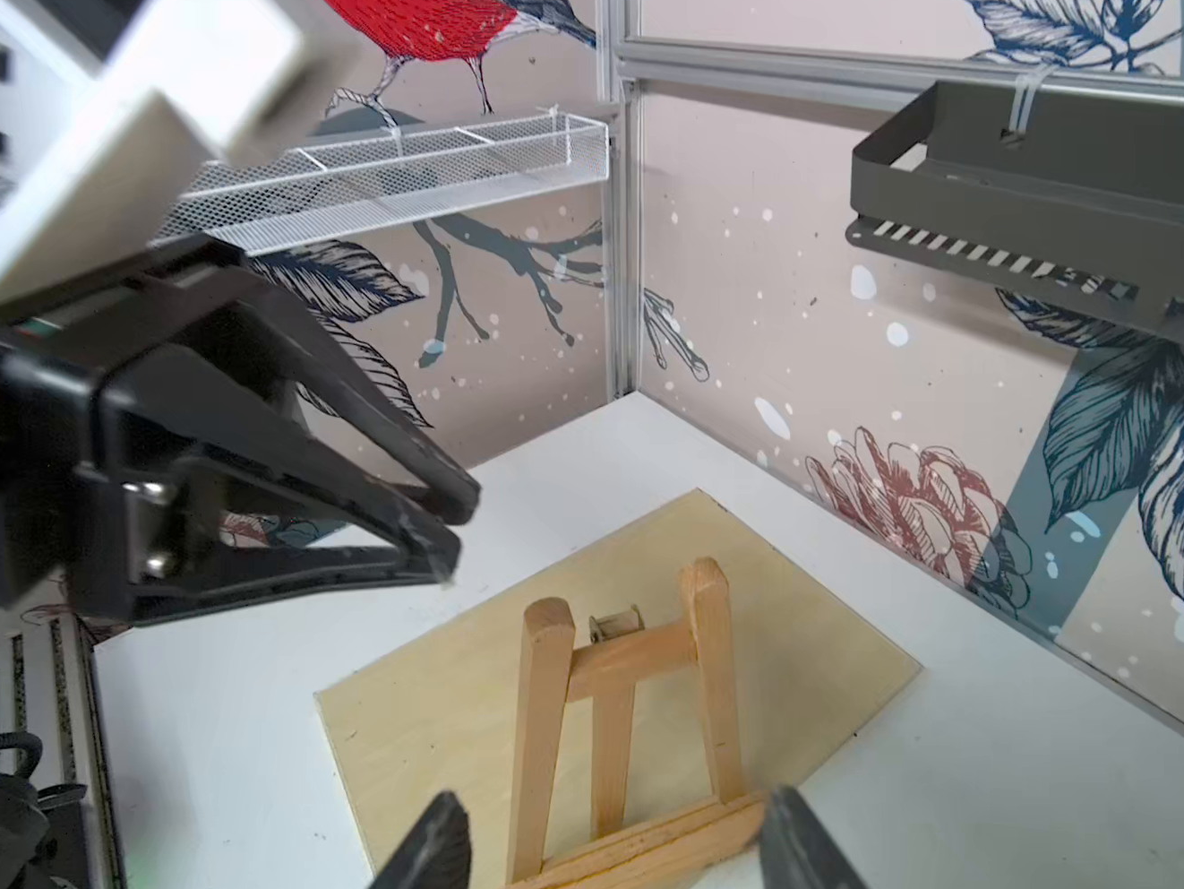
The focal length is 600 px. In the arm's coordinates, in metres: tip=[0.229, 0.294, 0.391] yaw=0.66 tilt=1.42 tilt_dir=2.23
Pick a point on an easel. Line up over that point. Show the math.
Easel: at (630, 859)
Where the gripper would land: below the image
Error right in the image ≈ 0.003 m
Error up in the image ≈ 0.139 m
Image right, in the arm's axes = (cos(yaw), sin(yaw)) = (cos(0.66), sin(0.66)) = (0.790, 0.613)
Image up, in the arm's axes = (-sin(yaw), cos(yaw)) = (-0.613, 0.790)
Move = error right × image right + error up × image up = 0.003 × (0.790, 0.613) + 0.139 × (-0.613, 0.790) = (-0.083, 0.112) m
New position = tip + move = (0.229, 0.294) + (-0.083, 0.112) = (0.146, 0.406) m
Length of the move = √((-0.083)² + 0.112²) = 0.139 m
Lined up before moving (within 0.02 m)? 0.139 ≥ 0.02, so no
